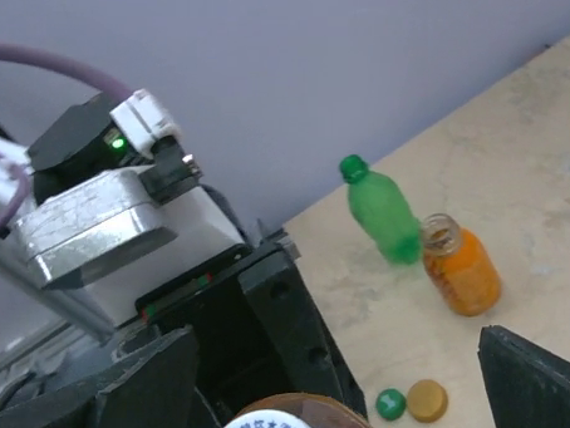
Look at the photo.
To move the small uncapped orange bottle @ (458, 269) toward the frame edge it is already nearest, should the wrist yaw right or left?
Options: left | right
left
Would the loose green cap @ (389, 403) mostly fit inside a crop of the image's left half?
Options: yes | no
no
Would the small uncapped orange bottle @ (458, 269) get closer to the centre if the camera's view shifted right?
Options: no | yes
yes
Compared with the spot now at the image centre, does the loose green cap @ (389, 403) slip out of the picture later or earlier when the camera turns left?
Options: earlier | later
earlier
